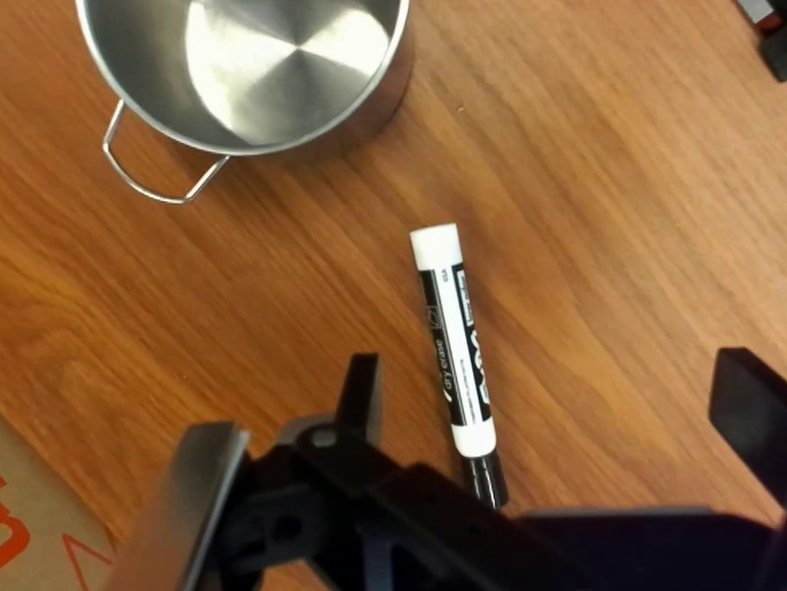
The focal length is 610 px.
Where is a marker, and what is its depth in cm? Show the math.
Location: (437, 249)
Endpoints: (440, 373), (482, 364)
Span in pixels = √((482 - 440)² + (373 - 364)²) = 43 px
Real span ≈ 1.7 cm
Depth = focal length × real span / span in pixels = 610 × 1.7 / 43 = 24.1 cm
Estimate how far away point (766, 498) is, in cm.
26.3
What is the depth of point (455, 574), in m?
0.079
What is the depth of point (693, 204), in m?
0.246
